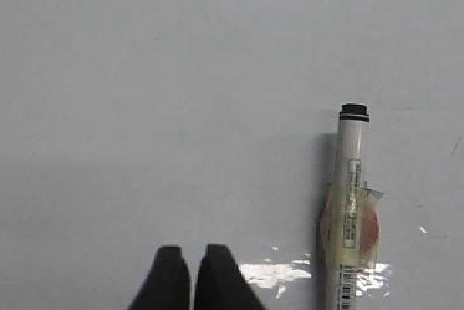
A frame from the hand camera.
how far is the hand from the marker at the finger tips
Round it. 21 cm.
